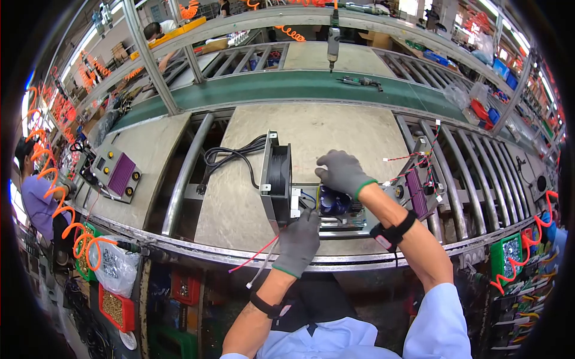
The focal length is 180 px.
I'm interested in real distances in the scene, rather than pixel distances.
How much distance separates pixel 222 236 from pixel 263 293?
0.728 ft

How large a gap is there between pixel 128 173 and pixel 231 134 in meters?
0.460

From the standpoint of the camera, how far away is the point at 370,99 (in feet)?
2.462

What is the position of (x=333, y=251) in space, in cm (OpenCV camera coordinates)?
(10.2, 17.1, 43.3)

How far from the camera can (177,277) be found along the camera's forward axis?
68.4 cm

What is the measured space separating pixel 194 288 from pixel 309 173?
2.434ft

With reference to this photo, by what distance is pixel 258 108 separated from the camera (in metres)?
0.727

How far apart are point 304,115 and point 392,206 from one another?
0.510 m

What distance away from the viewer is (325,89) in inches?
31.50

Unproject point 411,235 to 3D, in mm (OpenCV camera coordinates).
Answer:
(206, 91, 262)

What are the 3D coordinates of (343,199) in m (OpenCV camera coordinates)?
(0.118, 0.038, 0.418)

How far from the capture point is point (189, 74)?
3.426 ft

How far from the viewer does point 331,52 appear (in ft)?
1.753

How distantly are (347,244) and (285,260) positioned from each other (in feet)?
0.595

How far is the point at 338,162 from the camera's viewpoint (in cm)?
35.8

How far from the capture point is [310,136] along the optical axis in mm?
631

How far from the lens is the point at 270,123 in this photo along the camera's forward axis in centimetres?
67.0

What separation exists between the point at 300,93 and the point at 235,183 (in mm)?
532
